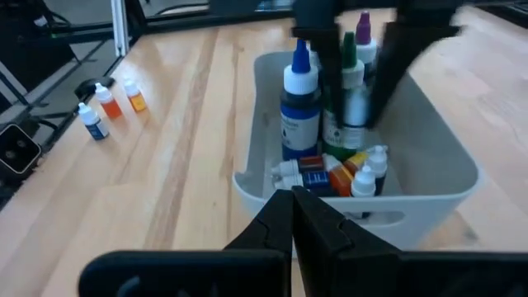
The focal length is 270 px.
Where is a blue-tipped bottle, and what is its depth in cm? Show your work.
Position in the image: (301, 93)
Opposite edges: (280, 99), (320, 99)
Apparent size = 320 − 280 = 40 px
True size ≈ 3.2 cm
Distance = focal length × true size / apparent size = 270 × 3.2 / 40 = 21.6 cm
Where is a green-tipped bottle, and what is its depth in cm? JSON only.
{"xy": [340, 145], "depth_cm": 23.6}
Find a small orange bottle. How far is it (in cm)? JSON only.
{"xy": [109, 103], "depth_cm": 35.6}
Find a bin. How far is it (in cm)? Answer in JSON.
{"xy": [433, 174], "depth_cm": 19.3}
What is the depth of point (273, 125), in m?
0.307
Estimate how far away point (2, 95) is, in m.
1.972
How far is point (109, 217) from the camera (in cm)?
24.7
